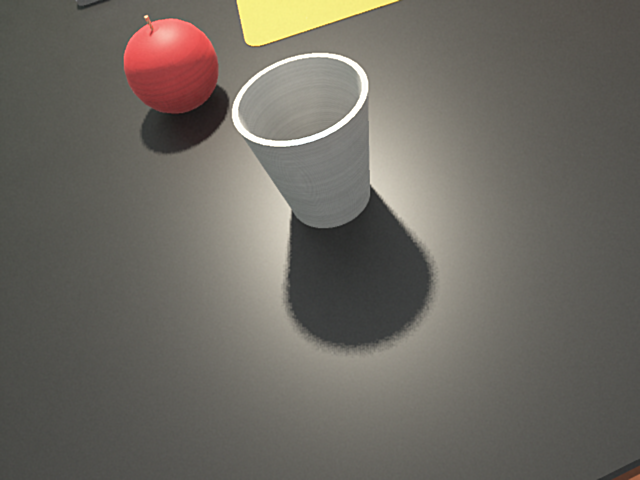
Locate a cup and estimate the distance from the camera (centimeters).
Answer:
(306,109), 32.0 centimeters

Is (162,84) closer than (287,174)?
No

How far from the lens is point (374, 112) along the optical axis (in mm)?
377

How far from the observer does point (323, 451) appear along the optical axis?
0.245 m

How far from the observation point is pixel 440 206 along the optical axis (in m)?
0.314

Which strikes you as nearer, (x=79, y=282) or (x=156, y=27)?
(x=79, y=282)

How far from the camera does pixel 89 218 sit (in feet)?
1.240

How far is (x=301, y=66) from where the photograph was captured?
0.301 meters

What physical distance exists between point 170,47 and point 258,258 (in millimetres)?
171

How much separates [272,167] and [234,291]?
7.8 centimetres

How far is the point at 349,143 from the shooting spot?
0.886 feet

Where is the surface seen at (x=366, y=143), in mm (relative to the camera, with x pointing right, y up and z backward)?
(25, 52, -289)

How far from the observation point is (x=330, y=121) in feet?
1.063

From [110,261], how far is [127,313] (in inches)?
1.84

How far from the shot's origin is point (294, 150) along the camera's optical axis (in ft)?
0.853

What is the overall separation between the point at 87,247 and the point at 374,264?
196mm

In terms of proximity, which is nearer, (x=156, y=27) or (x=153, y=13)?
(x=156, y=27)

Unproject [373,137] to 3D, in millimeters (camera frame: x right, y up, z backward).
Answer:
(36, 69, -362)
